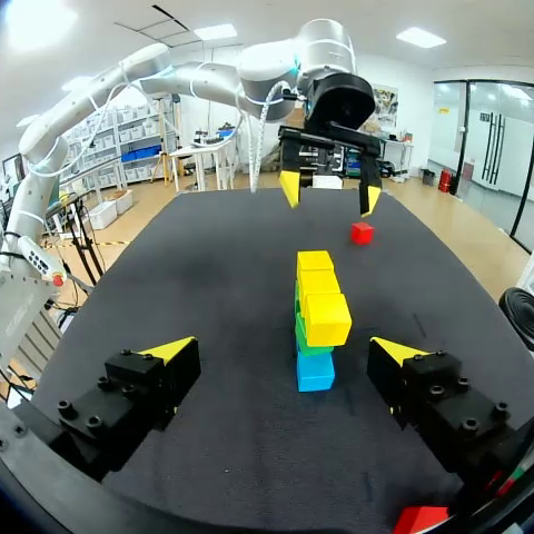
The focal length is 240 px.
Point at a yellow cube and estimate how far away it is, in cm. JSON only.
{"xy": [327, 319], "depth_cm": 16.1}
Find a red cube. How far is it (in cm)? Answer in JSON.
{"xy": [363, 233], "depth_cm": 41.7}
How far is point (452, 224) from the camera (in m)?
2.431
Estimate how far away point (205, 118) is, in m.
3.478
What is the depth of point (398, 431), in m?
0.154
